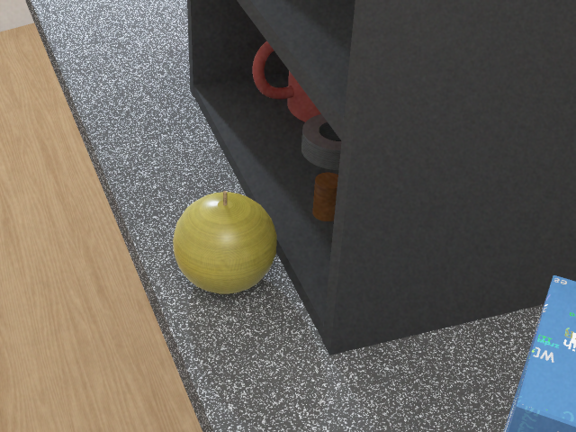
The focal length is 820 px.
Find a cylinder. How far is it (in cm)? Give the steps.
Position in the image: (325, 196)
Opposite edges: (322, 220), (327, 173)
Size in the image = √((327 - 322)² + (220 - 173)²) = 47 px
True size ≈ 3.5 cm
Depth = focal length · true size / size in the image = 820 · 3.5 / 47 = 61.1 cm
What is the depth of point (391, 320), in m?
0.518
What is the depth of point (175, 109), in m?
0.753
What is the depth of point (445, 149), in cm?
44.7
